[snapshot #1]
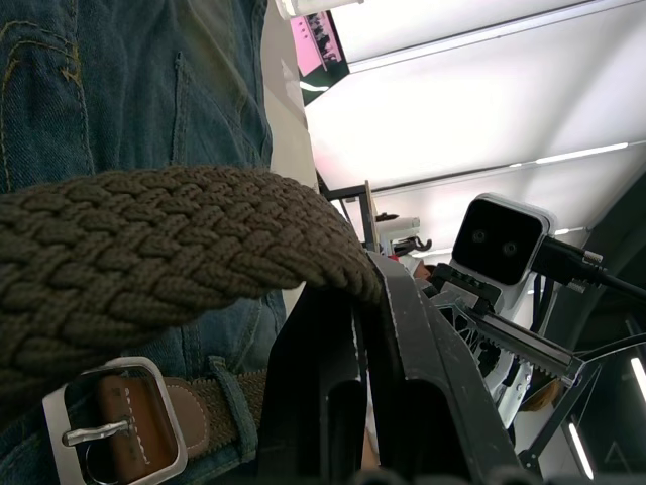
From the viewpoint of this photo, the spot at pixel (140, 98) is 218 mm away.
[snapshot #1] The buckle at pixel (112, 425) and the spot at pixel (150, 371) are 24 mm apart.
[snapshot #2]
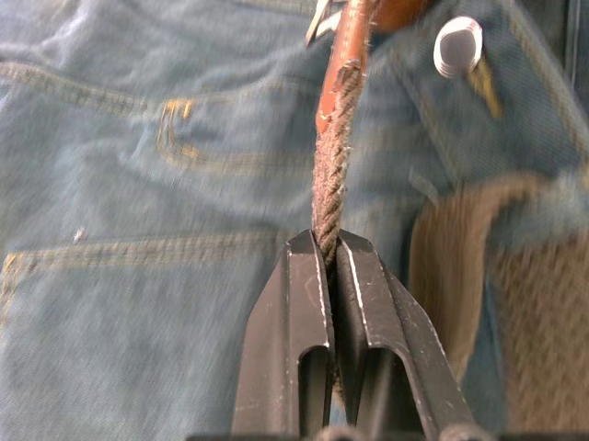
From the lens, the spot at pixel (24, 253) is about 180 mm away.
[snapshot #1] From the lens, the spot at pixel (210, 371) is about 205 mm away.
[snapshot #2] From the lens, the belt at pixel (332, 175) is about 82 mm away.
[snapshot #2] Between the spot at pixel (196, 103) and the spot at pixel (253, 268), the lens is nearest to the spot at pixel (253, 268).
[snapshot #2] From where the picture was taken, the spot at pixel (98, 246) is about 172 mm away.
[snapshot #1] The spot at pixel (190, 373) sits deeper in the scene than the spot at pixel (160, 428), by 50 mm.
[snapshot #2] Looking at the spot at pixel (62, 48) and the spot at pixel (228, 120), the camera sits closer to the spot at pixel (228, 120).
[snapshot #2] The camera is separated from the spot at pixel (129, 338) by 152 mm.
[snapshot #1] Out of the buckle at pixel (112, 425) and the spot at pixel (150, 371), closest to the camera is the buckle at pixel (112, 425).
